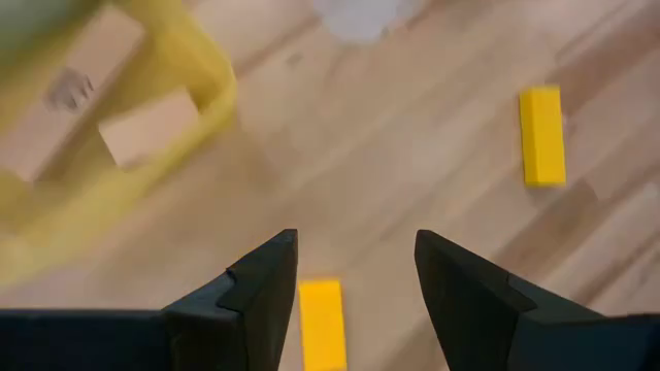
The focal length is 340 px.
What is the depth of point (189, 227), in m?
0.232
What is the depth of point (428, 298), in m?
0.096
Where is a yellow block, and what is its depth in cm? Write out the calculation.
Pixel: (322, 317)
Opposite edges: (301, 327), (342, 324)
Apparent span = √((342 − 301)² + (327 − 324)²) = 41 px
Physical span ≈ 2.9 cm
Depth = focal length × physical span / apparent span = 340 × 2.9 / 41 = 24.0 cm
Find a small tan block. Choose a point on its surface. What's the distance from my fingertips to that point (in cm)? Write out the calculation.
Where the fingertips would meet: at (363, 247), depth ≈ 11.0 cm
Small tan block: at (138, 133), depth ≈ 21.1 cm
Ahead = object depth − fingertip depth = 21.1 − 11.0 = 10.1 cm
Right of the fingertips ≈ -13.3 cm
Down from the fingertips ≈ -5.4 cm
Distance = √(ahead² + right² + down²) = √(10.1² + (-13.3)² + (-5.4)²) = 17.6 cm
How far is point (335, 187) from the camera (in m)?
0.246
